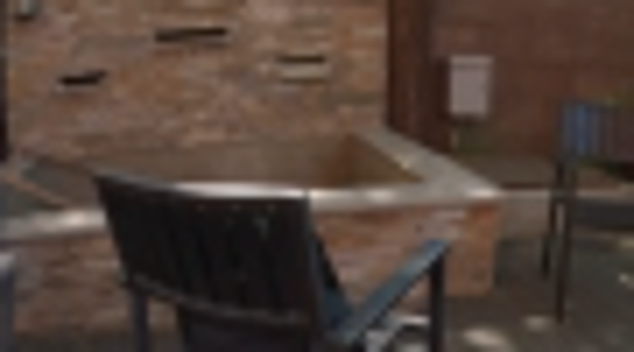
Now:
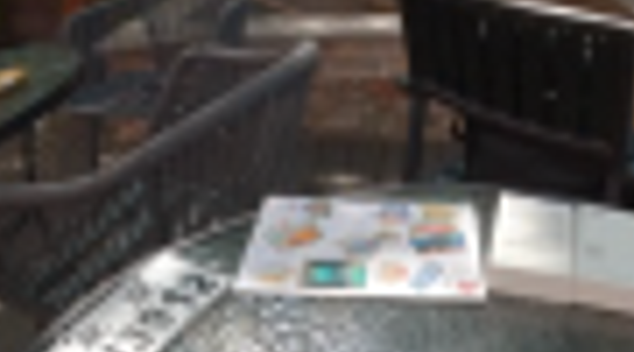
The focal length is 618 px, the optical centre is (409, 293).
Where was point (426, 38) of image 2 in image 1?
[128, 234]
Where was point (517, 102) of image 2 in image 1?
[214, 286]
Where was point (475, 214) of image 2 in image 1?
out of view
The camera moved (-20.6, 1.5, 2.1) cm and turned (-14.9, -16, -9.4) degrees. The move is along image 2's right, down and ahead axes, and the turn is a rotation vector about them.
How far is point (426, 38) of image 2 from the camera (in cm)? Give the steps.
Match in image 1: (128, 234)
Lens distortion: too large to triangulate
Estimated depth ≈ 107.9 cm
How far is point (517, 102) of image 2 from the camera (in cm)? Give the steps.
Match in image 1: (214, 286)
Lens distortion: too large to triangulate
Estimated depth ≈ 103.4 cm
